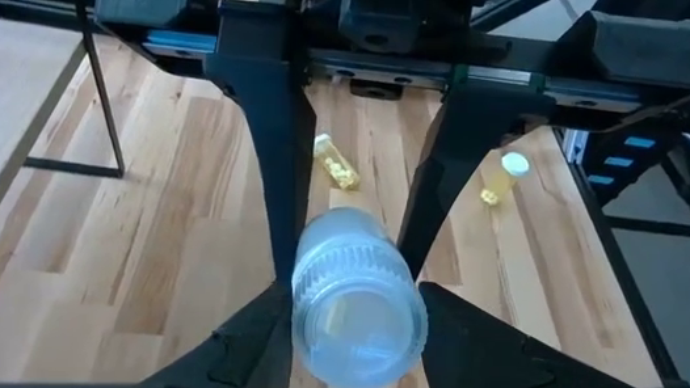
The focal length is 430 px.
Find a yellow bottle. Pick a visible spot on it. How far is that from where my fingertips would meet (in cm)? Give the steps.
Where the fingertips would meet: at (363, 303), depth ≈ 11.0 cm
Yellow bottle: at (514, 168), depth ≈ 43.5 cm
Ahead = object depth - fingertip depth = 43.5 - 11.0 = 32.5 cm
Right of the fingertips ≈ 18.6 cm
Down from the fingertips ≈ -8.2 cm
Total distance = √(ahead² + right² + down²) = √(32.5² + 18.6² + (-8.2)²) = 38.3 cm
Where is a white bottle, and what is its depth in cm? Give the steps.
Position in the image: (361, 311)
Edges: (294, 298), (421, 298)
Apparent size = 421 - 294 = 127 px
True size ≈ 2.8 cm
Depth = focal length · true size / apparent size = 430 · 2.8 / 127 = 9.5 cm
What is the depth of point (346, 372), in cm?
9.6
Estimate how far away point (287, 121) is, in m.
0.14
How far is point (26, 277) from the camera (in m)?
0.34
